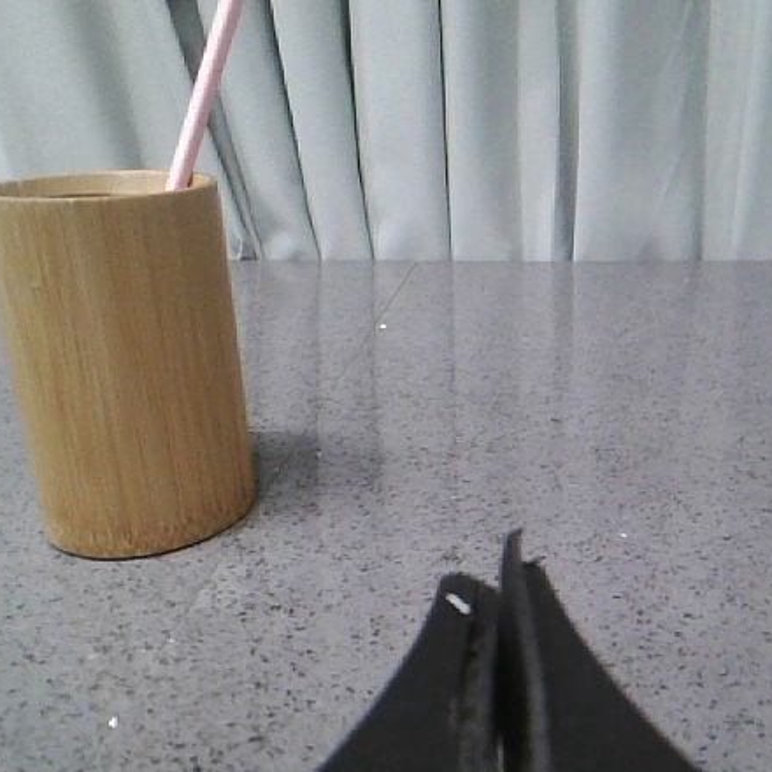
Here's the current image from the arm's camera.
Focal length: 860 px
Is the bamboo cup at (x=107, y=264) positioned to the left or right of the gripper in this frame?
left

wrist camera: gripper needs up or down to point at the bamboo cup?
up

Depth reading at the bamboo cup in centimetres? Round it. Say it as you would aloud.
twenty-eight centimetres

